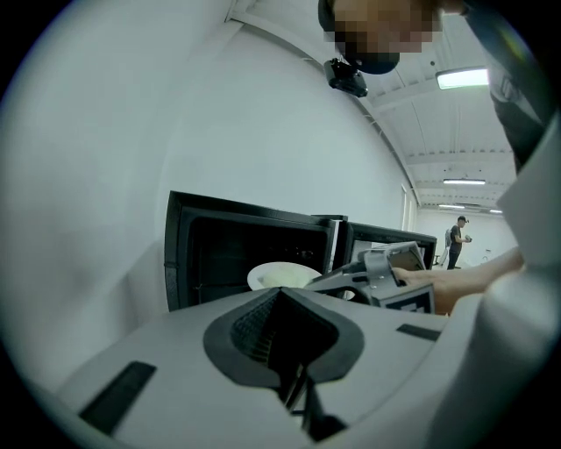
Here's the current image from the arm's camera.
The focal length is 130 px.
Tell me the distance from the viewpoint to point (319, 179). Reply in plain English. About 93.7 cm from the camera.
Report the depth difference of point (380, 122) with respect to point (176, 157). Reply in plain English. by 77.1 cm
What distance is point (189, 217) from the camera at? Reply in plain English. Approximately 16.5 cm.
